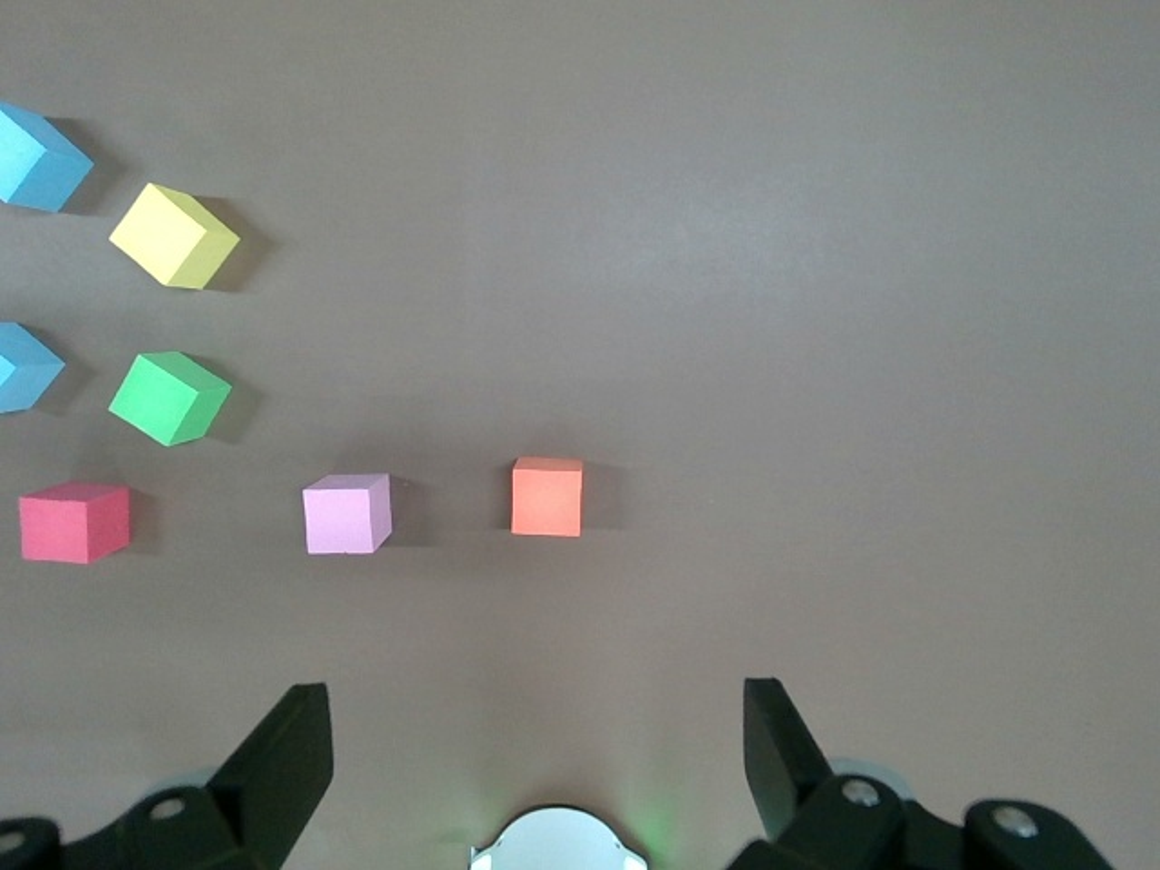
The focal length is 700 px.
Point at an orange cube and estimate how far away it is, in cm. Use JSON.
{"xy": [546, 484], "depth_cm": 62.6}
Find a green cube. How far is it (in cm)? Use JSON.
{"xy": [167, 397], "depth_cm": 61.5}
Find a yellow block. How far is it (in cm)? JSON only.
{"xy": [167, 231], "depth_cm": 59.1}
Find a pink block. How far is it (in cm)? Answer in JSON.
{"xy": [75, 524], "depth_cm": 63.4}
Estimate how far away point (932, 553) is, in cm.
69.1
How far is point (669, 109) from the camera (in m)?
0.627
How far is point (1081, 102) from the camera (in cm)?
62.0
